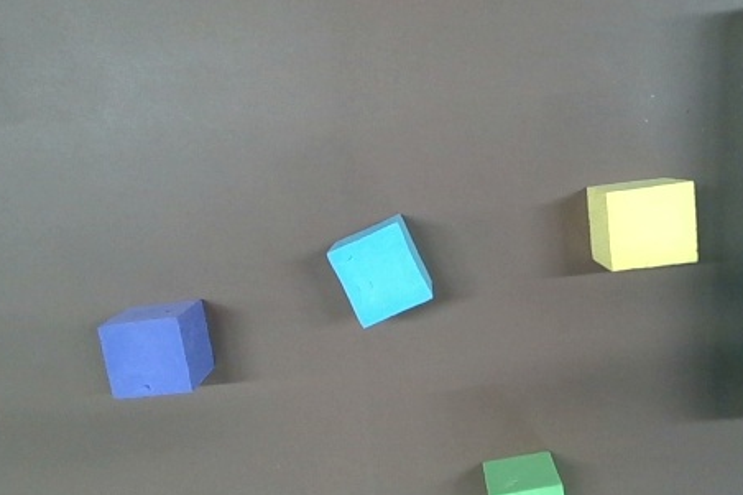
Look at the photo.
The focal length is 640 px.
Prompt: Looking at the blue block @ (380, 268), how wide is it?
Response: 6.0 centimeters

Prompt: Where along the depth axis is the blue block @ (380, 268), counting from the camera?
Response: 46.5 centimeters

